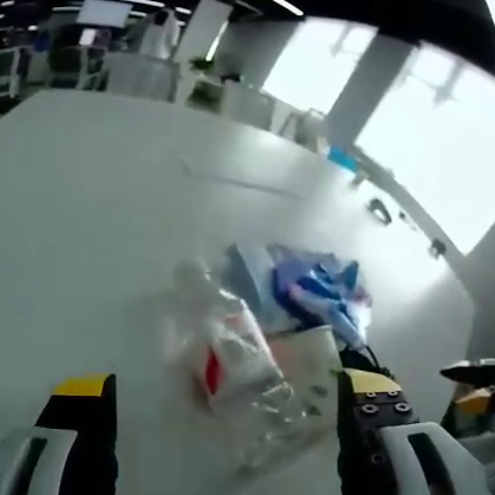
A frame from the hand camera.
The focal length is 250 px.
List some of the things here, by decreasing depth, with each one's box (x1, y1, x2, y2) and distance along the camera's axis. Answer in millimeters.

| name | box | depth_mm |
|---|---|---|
| green potted plant | [190, 57, 214, 73] | 2559 |
| office chair | [221, 82, 275, 130] | 1337 |
| office chair | [103, 52, 180, 103] | 1028 |
| blue plastic package | [227, 243, 371, 349] | 281 |
| clear plastic bag | [175, 262, 308, 471] | 153 |

